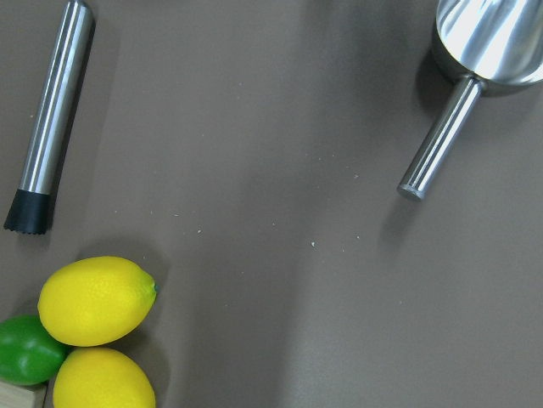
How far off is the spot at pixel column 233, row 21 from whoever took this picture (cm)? Depth: 34.3 cm.
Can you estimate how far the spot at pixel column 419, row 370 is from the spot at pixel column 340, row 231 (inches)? It comes to 4.9 in.
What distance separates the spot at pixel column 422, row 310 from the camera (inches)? Depth: 12.4 in.
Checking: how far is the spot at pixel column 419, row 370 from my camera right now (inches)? Around 12.3 in.
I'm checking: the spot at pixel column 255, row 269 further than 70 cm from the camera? Nope
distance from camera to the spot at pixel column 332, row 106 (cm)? I'd say 33.0 cm.
